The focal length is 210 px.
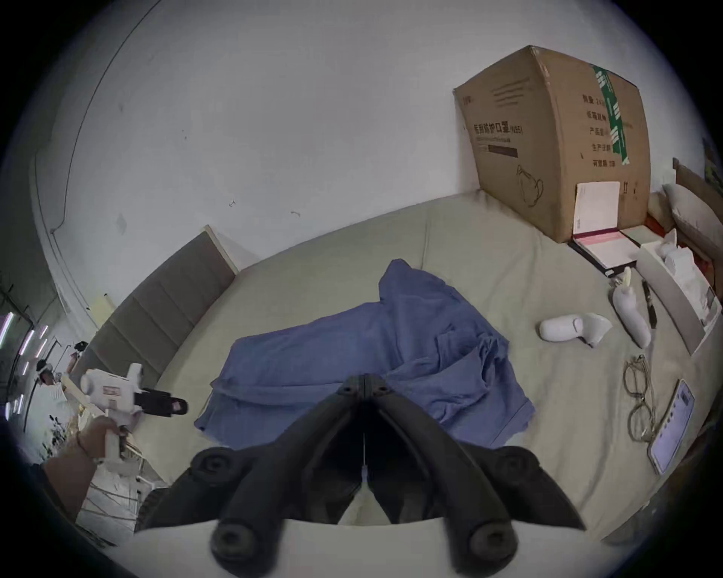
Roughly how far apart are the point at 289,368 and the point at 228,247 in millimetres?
1139

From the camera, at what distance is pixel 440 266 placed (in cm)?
49.6

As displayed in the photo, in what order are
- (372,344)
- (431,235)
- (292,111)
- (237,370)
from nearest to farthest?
(372,344), (237,370), (431,235), (292,111)

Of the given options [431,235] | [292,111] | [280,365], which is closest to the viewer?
[280,365]

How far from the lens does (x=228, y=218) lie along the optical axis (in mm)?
1071

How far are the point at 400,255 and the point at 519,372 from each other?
0.448m

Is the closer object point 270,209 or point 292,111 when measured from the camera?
point 292,111

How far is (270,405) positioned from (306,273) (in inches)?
20.12

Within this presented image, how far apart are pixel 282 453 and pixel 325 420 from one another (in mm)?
23

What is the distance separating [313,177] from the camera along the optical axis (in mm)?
926

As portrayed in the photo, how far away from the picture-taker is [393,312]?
41.1cm

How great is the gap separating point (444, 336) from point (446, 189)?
84.7cm

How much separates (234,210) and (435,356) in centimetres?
125.1

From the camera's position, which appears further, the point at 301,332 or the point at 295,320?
the point at 295,320

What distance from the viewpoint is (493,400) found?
0.719ft

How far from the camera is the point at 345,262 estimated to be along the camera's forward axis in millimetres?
714

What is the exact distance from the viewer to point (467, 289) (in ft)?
1.326

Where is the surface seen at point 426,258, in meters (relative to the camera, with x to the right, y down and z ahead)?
(0.172, -0.083, 0.549)

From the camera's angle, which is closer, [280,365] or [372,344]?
[372,344]

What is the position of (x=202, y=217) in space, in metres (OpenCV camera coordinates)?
(-1.014, -0.458, 1.070)

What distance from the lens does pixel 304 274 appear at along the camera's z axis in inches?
30.41

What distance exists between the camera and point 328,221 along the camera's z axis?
3.477 ft

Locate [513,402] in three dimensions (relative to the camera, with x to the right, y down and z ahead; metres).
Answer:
(0.193, 0.143, 0.202)
